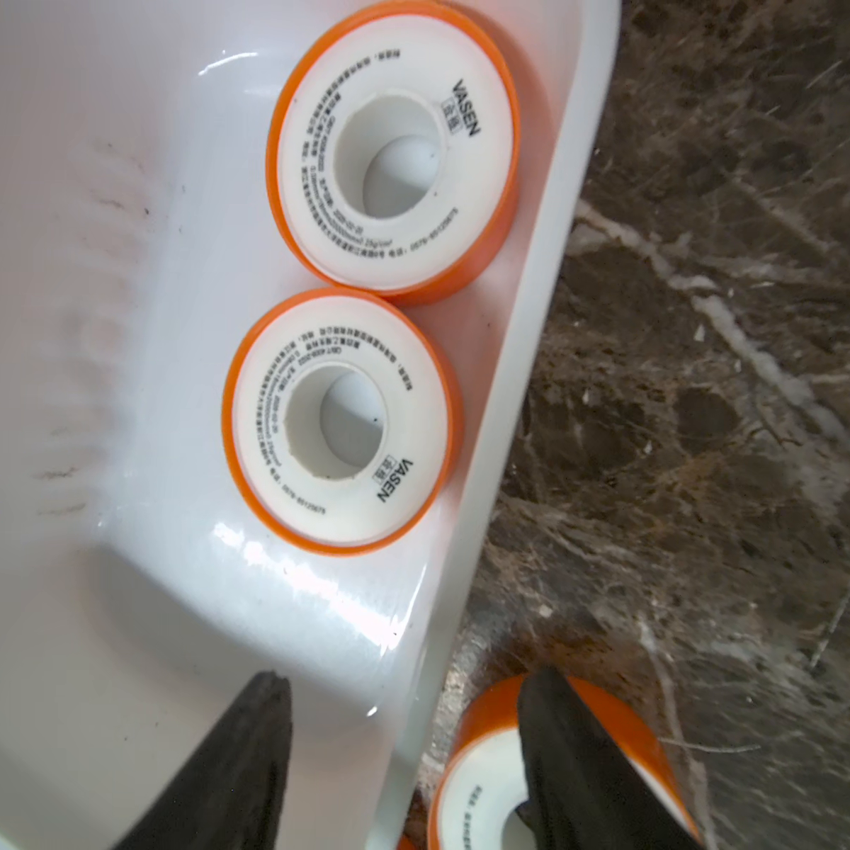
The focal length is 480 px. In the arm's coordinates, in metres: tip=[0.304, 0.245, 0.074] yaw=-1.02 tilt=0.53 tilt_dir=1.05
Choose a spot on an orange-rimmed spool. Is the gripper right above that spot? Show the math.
Orange-rimmed spool: at (404, 72)
Where the gripper would land: (407, 694)
Gap right in the image ≈ -0.010 m
Gap up in the image ≈ 0.138 m
Image right, in the arm's axes = (cos(yaw), sin(yaw)) = (cos(-1.02), sin(-1.02)) = (0.523, -0.852)
Image up, in the arm's axes = (-sin(yaw), cos(yaw)) = (0.852, 0.523)
Move = gap right * image right + gap up * image up = -0.010 * (0.523, -0.852) + 0.138 * (0.852, 0.523) = (0.112, 0.081) m
Goal = tip + move = (0.304, 0.245) + (0.112, 0.081) = (0.416, 0.326) m
Distance to move = sqrt(0.112^2 + 0.081^2) = 0.138 m
Lined up (within 0.02 m)? 0.138 >= 0.02, so no
